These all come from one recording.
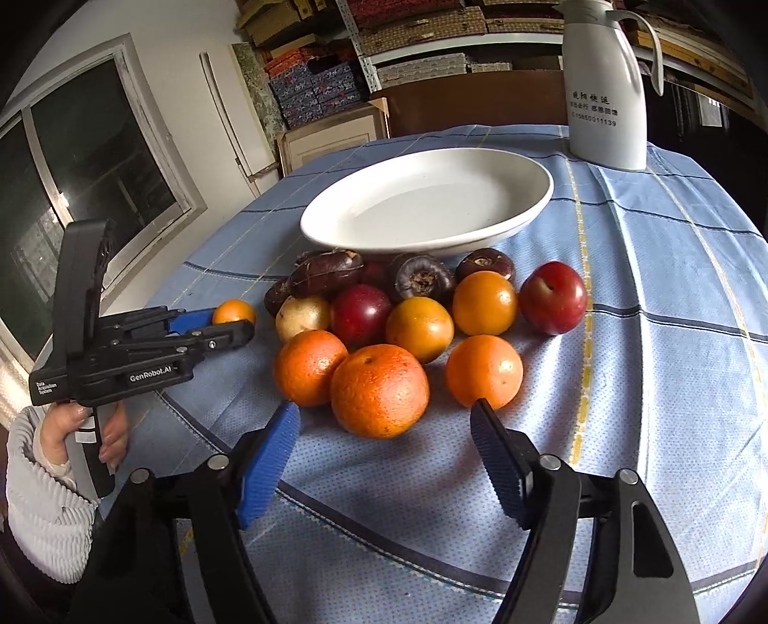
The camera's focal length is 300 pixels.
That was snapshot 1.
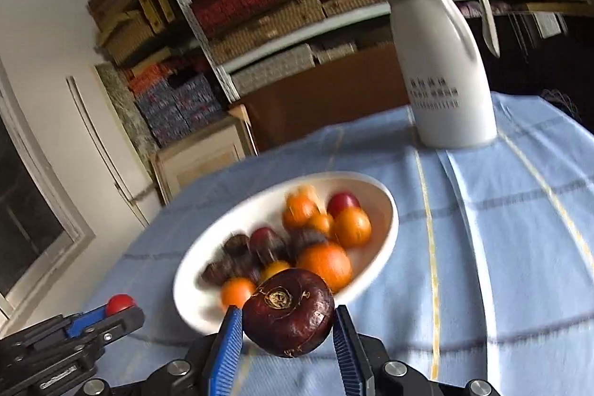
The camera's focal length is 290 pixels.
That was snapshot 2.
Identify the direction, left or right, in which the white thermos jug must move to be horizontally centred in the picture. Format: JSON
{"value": "left"}

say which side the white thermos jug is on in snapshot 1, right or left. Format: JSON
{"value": "right"}

